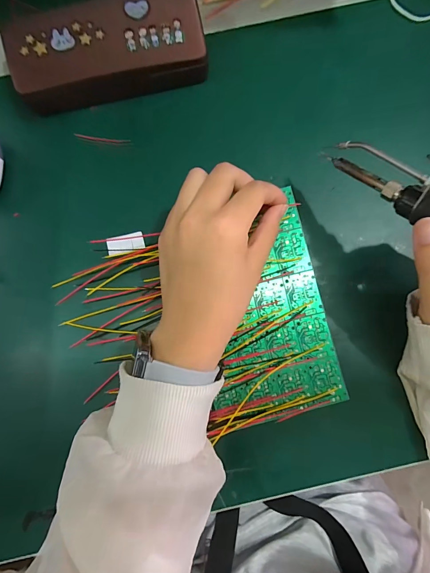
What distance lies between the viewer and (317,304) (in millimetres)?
248

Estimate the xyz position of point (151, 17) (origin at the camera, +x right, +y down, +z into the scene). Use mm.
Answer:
(-48, -207, 250)

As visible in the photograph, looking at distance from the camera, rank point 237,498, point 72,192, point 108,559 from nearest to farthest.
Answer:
1. point 108,559
2. point 237,498
3. point 72,192

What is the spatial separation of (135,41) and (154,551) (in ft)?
1.178

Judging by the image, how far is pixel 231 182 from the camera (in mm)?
206

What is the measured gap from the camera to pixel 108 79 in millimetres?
258

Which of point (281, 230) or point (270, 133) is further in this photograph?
point (270, 133)

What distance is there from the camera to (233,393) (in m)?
0.243

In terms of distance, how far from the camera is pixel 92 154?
0.284m

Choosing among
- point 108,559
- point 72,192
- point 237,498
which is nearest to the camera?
point 108,559

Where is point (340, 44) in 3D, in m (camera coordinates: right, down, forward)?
(0.113, -0.218, 0.286)

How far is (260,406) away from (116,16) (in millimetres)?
319

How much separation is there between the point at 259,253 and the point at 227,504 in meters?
0.198

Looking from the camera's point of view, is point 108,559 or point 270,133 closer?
point 108,559

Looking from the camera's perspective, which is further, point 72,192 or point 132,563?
point 72,192

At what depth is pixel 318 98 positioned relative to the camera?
11.47 inches

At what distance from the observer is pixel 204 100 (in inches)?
11.41

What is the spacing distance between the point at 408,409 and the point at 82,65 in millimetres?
375

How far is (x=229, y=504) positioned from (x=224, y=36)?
0.395 m

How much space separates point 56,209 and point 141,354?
16.3 cm

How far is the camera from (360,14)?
286 millimetres

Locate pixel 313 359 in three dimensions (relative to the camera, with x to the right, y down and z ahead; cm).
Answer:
(7.7, 5.8, 24.4)

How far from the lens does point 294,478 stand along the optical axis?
254 millimetres
